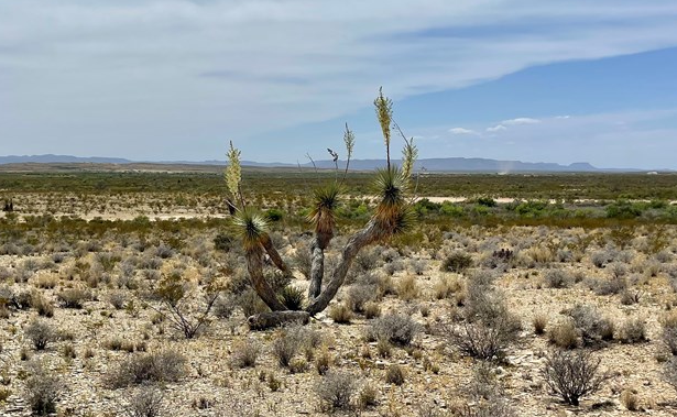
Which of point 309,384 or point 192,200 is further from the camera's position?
point 192,200

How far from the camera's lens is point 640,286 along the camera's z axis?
17014 mm

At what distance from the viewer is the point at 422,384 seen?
9.60 m

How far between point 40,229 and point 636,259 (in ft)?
86.4

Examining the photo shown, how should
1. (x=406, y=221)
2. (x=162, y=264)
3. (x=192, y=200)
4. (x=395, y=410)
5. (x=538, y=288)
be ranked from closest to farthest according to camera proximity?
(x=395, y=410) → (x=406, y=221) → (x=538, y=288) → (x=162, y=264) → (x=192, y=200)

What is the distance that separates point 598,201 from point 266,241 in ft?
160

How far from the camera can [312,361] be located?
1058 cm

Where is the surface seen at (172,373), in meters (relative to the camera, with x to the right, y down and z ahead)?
(-2.53, 2.50, 9.63)

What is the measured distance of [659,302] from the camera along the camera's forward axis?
1519 cm

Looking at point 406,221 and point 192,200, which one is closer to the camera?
point 406,221

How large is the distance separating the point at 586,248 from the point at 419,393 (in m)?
17.2

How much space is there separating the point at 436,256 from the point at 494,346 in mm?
11632

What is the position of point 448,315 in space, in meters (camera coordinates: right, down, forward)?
(2.40, 2.33, 13.98)

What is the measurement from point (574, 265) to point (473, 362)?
11448 mm

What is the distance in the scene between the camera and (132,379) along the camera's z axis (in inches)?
371

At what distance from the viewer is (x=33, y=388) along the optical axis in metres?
8.73

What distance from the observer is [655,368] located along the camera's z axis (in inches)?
410

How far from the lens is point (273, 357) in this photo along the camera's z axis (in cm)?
1092

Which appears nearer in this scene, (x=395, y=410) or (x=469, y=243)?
(x=395, y=410)

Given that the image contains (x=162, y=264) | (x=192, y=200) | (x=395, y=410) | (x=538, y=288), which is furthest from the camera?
(x=192, y=200)

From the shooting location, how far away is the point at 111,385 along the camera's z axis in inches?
365

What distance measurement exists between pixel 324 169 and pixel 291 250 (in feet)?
37.9

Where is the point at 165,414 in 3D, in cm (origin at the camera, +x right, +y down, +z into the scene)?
(-227, 269, 833)
